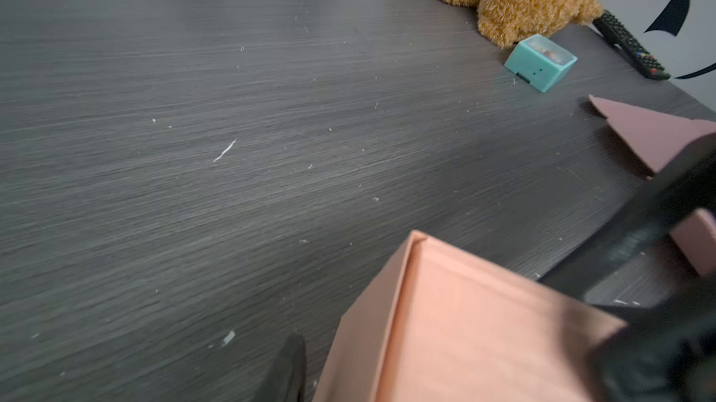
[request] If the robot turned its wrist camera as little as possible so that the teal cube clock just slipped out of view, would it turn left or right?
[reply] left
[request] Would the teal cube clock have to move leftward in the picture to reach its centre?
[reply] yes
